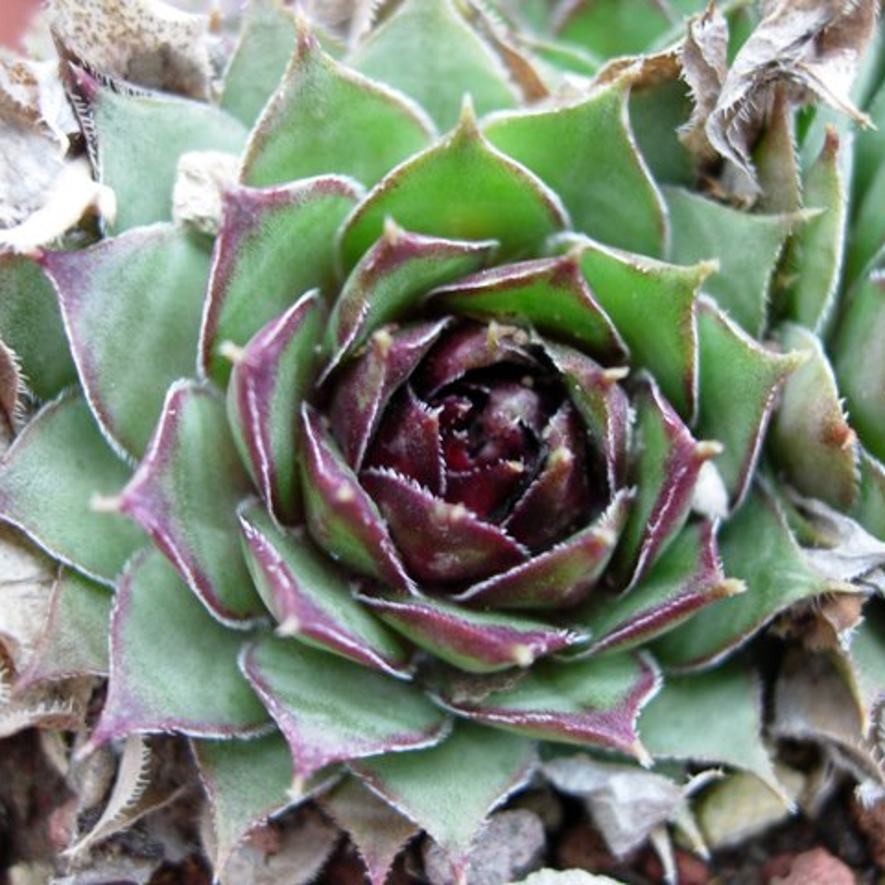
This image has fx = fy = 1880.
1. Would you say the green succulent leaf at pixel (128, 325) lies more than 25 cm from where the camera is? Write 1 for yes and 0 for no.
0
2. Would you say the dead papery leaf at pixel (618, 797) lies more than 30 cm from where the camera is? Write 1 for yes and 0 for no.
0
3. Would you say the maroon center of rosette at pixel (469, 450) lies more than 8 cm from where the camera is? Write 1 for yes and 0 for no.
1
